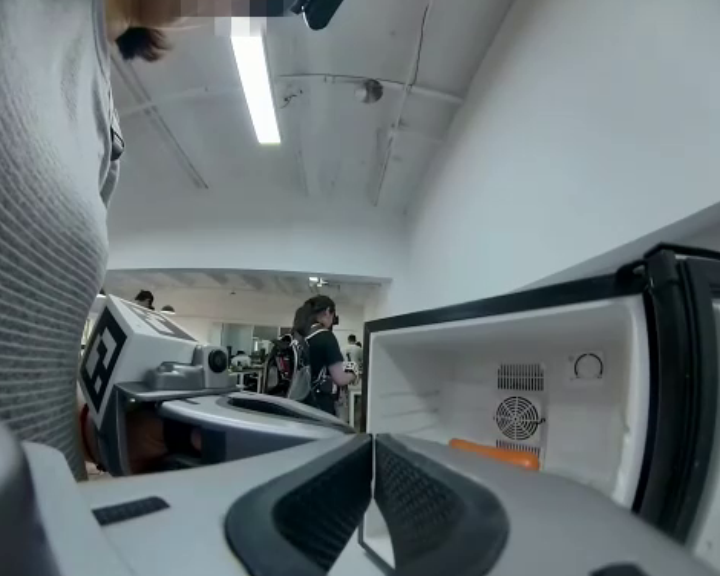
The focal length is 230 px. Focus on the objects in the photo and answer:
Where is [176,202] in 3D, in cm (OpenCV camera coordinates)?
(-244.3, -121.4, 265.7)

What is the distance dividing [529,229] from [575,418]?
87.9cm

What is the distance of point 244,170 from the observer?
257.8 centimetres

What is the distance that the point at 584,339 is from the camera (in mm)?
243

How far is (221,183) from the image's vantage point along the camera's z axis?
2.737m

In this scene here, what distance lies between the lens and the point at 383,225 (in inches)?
110.43

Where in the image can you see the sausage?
(495, 454)

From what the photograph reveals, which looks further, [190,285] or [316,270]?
[190,285]

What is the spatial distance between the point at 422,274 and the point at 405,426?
73.78 inches

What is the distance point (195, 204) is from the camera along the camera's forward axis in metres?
2.666

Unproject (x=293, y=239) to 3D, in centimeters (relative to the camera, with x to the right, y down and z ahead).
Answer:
(-76.3, -56.4, 264.0)

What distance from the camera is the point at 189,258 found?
248.1 centimetres

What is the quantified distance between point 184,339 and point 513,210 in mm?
1266

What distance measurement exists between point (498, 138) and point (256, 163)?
246.4 centimetres

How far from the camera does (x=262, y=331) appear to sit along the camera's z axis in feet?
12.360

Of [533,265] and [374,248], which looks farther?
[374,248]

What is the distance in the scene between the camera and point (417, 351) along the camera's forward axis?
17.10 inches
